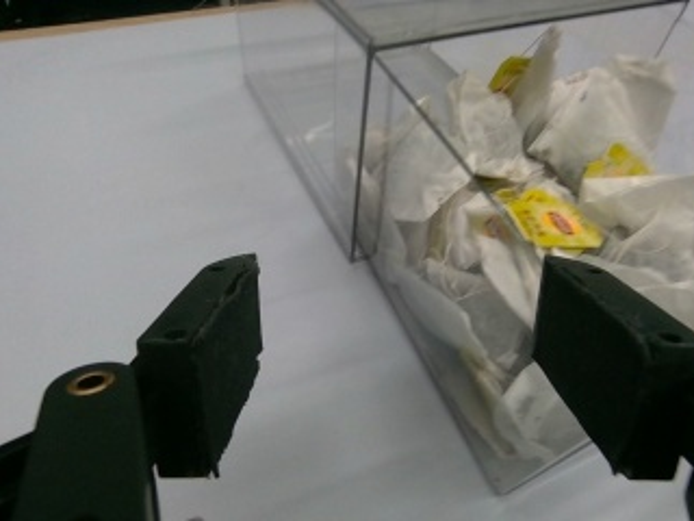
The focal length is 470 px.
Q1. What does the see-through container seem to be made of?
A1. Clear plastic, such as acrylic

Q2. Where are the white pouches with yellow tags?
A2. Inside the clear box

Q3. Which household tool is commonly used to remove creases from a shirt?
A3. An iron

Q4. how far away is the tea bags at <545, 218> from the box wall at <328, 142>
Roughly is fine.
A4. 0.10 meters

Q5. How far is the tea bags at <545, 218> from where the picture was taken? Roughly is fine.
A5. 0.18 meters

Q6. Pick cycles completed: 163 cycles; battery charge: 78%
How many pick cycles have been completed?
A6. 163 cycles

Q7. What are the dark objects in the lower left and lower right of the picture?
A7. They are the black fingers of a gripper.

